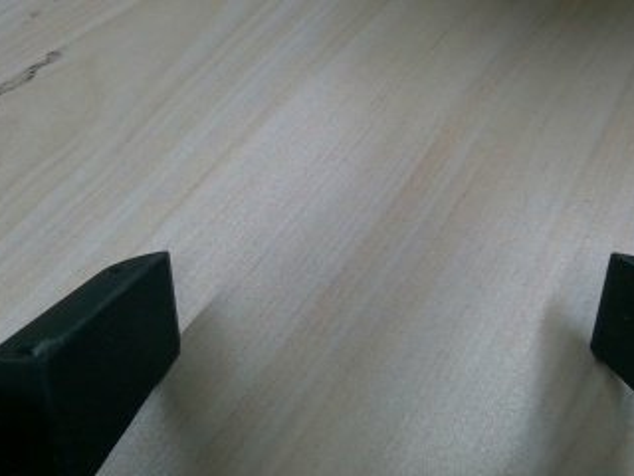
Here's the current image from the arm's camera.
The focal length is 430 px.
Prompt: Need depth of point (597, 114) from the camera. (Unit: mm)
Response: Approx. 124 mm

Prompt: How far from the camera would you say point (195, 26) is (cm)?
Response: Approx. 15.0 cm

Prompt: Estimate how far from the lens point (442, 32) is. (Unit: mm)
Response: Approx. 143 mm

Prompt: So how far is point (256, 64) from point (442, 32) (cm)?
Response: Approx. 6.4 cm

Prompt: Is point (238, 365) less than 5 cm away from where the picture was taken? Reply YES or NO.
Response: NO

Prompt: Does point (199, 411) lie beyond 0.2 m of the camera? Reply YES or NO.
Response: NO

